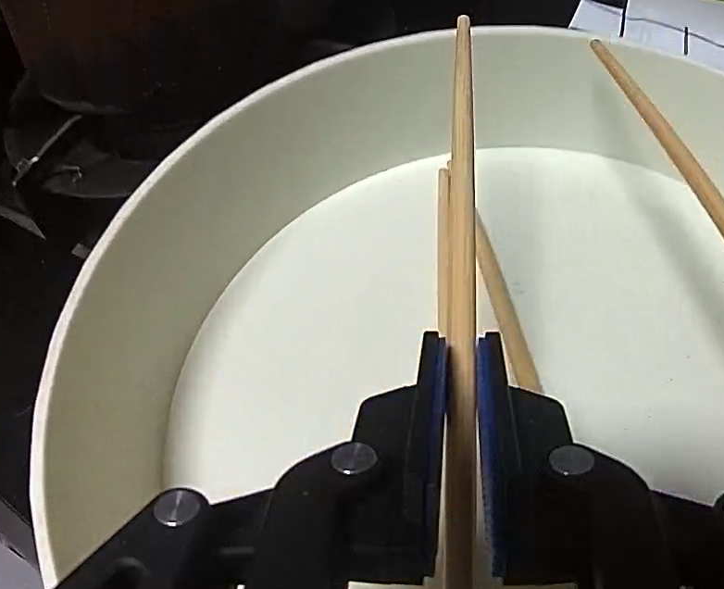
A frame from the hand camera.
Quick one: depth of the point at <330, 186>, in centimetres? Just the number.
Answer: 23.0
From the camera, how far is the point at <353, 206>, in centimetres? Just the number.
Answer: 22.9
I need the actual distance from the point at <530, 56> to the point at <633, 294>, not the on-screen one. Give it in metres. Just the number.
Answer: 0.104
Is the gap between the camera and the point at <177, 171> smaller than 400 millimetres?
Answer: yes
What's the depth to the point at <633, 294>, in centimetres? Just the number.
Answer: 19.4
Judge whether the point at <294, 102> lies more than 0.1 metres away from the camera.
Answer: yes
